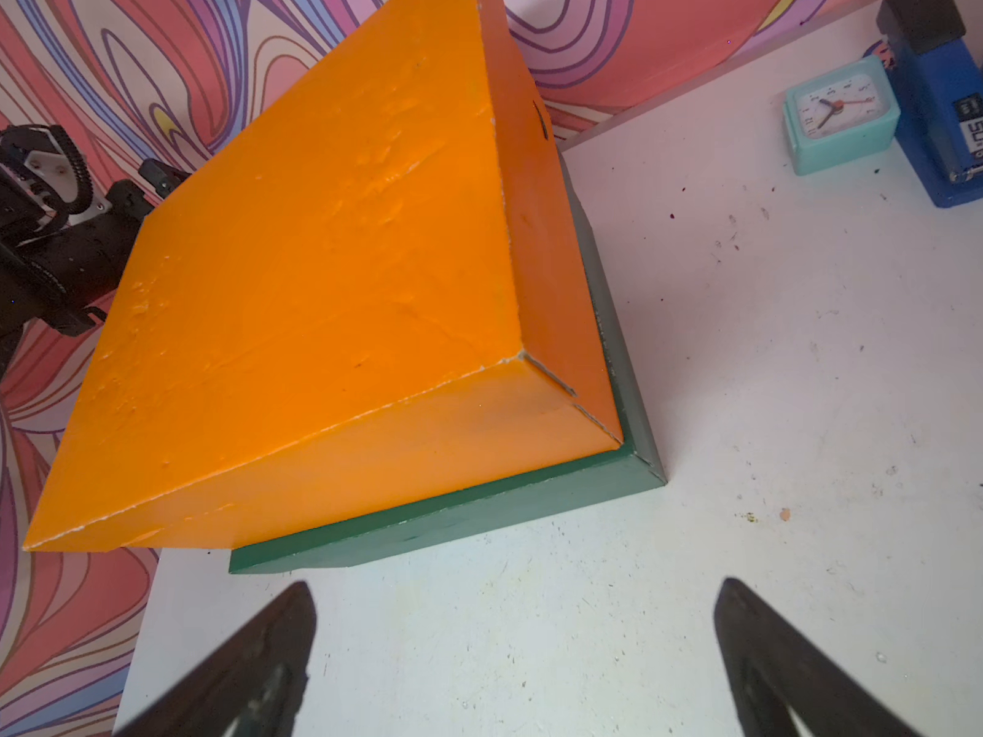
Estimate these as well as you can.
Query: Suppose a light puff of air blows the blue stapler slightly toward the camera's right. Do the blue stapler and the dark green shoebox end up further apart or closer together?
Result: further apart
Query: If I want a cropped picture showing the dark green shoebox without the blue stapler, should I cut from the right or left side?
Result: right
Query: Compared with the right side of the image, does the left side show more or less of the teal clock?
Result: less
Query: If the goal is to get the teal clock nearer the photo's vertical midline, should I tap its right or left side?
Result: right
